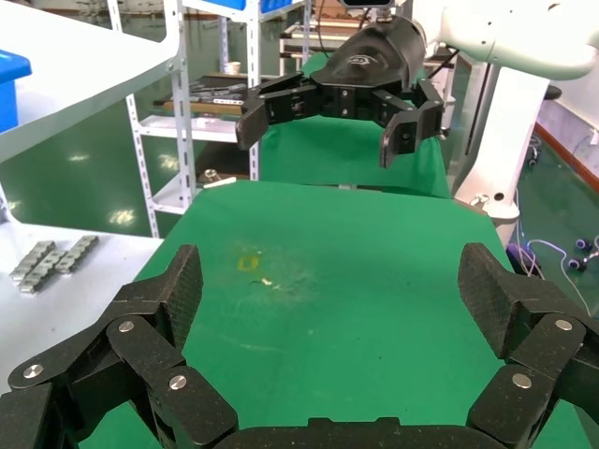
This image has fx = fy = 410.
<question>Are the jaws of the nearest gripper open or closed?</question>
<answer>Open</answer>
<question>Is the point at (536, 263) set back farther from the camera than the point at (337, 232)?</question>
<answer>Yep.</answer>
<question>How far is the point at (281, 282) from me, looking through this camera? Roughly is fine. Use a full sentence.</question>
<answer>The distance from the camera to the point at (281, 282) is 607 millimeters.</answer>
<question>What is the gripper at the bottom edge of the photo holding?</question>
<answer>Nothing</answer>
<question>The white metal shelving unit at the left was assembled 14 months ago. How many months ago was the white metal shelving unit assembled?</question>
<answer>The white metal shelving unit was assembled 14 months ago.</answer>
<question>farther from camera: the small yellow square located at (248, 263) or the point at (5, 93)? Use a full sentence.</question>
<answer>Depth comparison of the small yellow square located at (248, 263) and the point at (5, 93): the farther is the small yellow square located at (248, 263).</answer>
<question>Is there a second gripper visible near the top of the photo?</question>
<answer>Yes, there is</answer>
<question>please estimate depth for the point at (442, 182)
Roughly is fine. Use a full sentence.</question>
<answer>The point at (442, 182) sits 1234 millimeters from the camera.</answer>
